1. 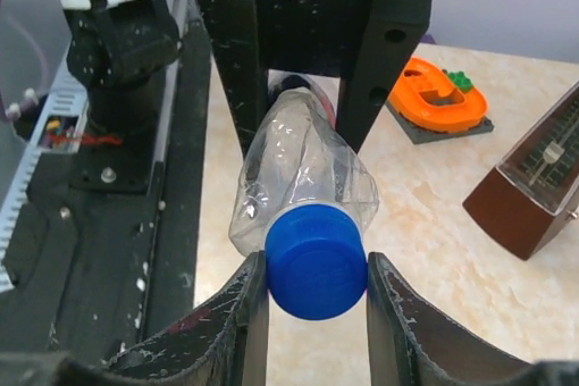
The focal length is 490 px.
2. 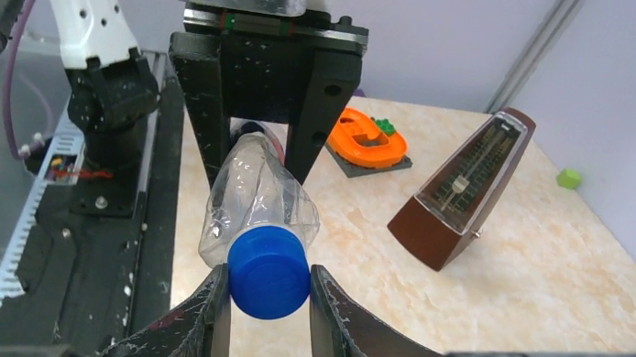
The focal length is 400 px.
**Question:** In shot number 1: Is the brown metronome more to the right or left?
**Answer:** right

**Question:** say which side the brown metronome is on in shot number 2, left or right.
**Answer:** right

